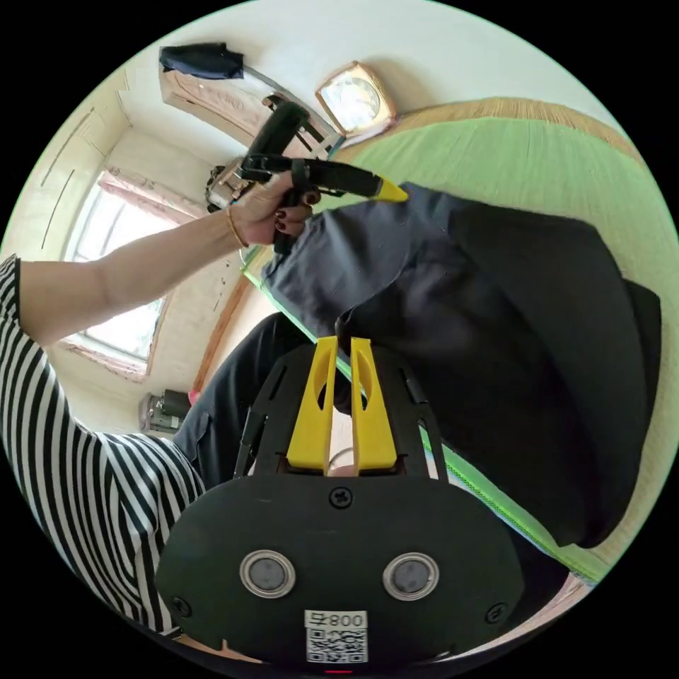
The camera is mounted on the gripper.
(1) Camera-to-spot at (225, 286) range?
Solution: Around 2.5 m.
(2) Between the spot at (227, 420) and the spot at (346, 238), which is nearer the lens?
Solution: The spot at (227, 420).
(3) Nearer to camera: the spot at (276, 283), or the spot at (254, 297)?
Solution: The spot at (276, 283).
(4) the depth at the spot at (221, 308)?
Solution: Around 2.7 m.
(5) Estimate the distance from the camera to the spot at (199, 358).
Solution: Around 2.8 m.
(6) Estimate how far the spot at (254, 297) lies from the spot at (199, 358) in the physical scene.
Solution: Around 1.5 m.
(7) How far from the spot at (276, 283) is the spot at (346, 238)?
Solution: Around 0.2 m.
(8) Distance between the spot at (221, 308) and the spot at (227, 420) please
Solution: Around 3.0 m.
